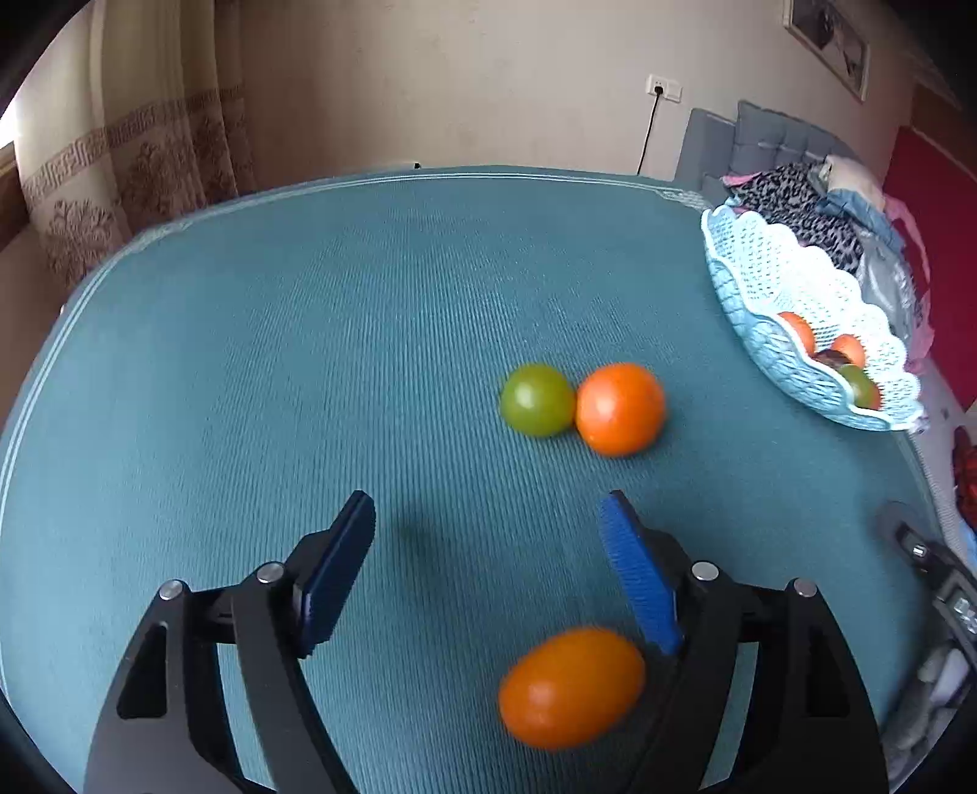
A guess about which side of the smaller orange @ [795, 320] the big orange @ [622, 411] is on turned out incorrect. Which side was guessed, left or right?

right

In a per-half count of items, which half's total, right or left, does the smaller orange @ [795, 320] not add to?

left

